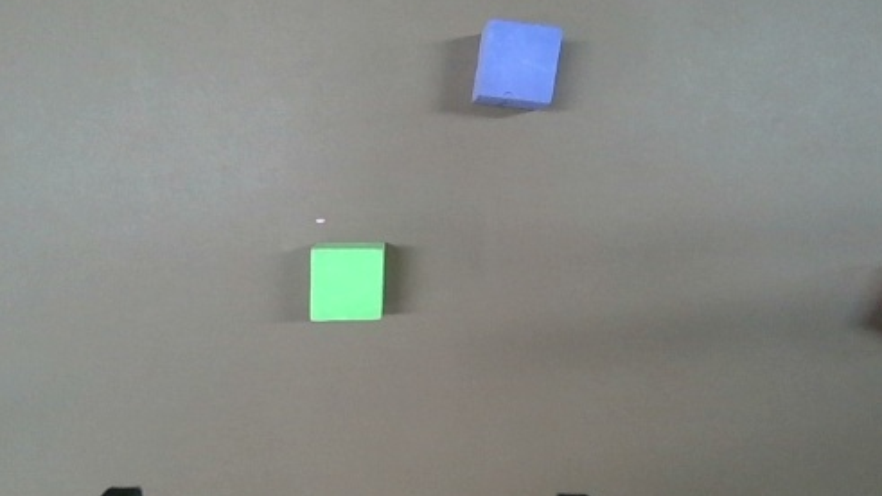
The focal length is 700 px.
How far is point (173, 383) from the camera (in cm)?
64.9
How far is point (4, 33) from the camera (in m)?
0.613
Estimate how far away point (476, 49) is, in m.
0.609
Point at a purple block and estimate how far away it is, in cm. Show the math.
Position in the image: (518, 62)
Opposite edges: (512, 106), (523, 24)
Apparent size = √((523 - 512)² + (106 - 24)²) = 83 px
True size ≈ 6.5 cm
Distance = focal length × true size / apparent size = 700 × 6.5 / 83 = 54.8 cm
